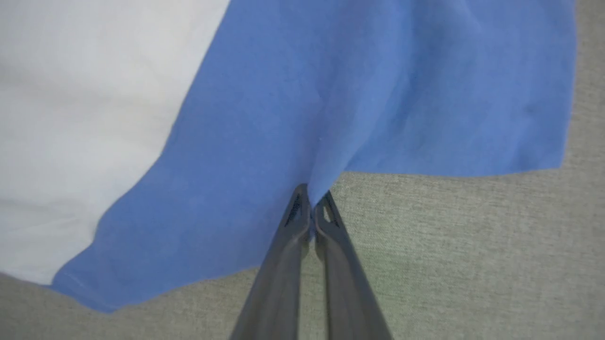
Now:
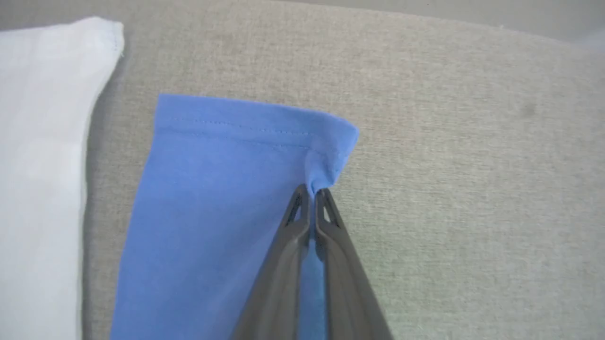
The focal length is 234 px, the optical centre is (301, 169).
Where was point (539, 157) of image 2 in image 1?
out of view
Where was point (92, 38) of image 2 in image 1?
out of view
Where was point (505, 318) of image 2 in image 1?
out of view
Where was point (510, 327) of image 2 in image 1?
out of view
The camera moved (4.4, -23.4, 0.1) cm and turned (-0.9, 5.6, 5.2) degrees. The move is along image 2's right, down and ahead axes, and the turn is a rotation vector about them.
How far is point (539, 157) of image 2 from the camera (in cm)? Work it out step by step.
Match in image 1: out of view, so can't triangulate
Depth by eye ≈ 14.3 cm
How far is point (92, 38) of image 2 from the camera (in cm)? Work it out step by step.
Match in image 1: out of view, so can't triangulate
Depth by eye ≈ 14.0 cm
